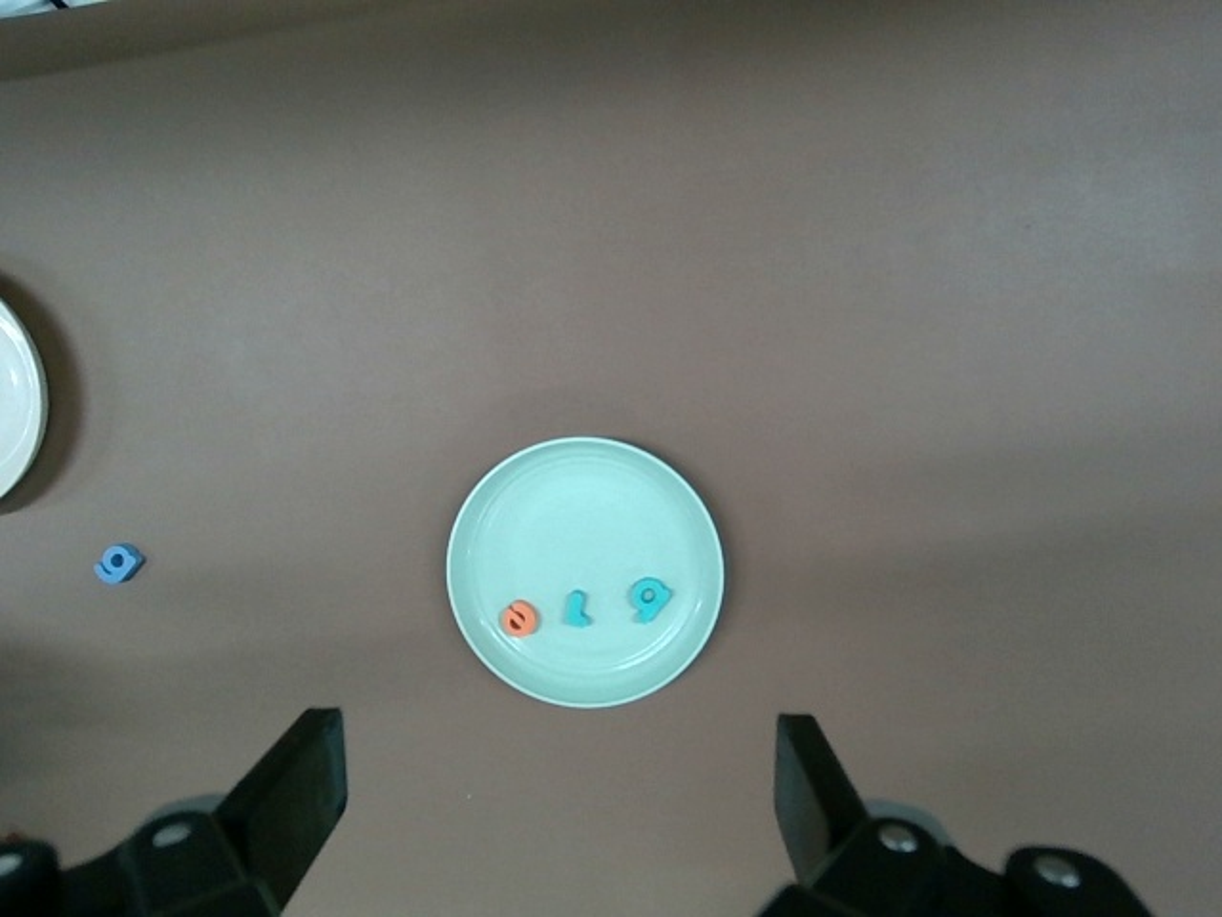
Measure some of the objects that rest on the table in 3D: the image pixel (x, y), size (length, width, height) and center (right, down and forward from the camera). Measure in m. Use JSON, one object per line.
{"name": "mint green plate", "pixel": [583, 572], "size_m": [0.194, 0.194, 0.019], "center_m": [-0.018, 0.084, 0.542]}

